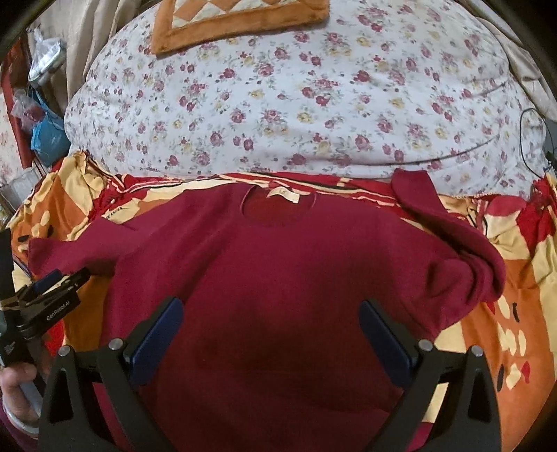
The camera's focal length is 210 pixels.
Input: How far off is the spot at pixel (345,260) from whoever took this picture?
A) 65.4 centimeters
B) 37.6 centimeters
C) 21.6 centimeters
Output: C
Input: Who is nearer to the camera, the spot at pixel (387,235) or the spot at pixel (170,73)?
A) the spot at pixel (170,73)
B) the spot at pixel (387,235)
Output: B
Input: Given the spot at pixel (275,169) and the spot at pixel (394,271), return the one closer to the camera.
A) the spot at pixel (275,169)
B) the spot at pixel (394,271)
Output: B
